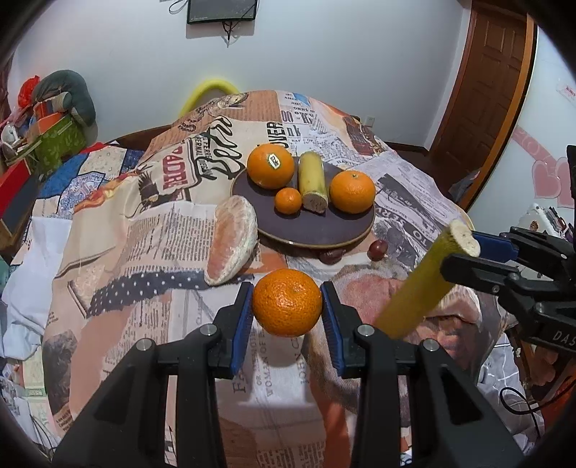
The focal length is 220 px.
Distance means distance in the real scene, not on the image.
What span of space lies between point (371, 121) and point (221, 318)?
199.9 cm

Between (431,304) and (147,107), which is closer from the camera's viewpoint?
(431,304)

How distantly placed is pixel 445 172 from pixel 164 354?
8.051 ft

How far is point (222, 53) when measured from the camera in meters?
0.97

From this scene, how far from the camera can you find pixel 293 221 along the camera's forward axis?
0.882 ft

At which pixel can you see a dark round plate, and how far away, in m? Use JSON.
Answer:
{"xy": [317, 230], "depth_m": 0.259}

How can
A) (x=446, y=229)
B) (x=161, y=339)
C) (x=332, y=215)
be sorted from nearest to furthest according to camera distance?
(x=446, y=229)
(x=161, y=339)
(x=332, y=215)

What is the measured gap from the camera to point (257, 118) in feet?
1.66

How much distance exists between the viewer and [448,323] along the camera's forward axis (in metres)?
0.17

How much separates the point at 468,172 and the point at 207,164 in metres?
2.21

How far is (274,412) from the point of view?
0.12m

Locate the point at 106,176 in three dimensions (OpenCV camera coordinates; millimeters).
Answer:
(-658, -202, 581)

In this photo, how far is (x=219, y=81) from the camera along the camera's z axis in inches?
43.37

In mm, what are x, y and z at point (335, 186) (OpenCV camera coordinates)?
(60, -59, 273)

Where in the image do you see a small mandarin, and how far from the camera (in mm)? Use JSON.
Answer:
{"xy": [287, 307], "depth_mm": 96}

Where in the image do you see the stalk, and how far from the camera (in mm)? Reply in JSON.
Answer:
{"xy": [421, 288], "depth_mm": 128}

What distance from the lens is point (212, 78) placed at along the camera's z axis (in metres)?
1.08

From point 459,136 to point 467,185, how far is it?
656 millimetres

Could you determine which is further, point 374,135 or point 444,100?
point 444,100

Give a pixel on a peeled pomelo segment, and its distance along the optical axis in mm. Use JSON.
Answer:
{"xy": [232, 245], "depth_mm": 201}

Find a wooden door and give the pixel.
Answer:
[486,90]

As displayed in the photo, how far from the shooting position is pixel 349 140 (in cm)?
49.8
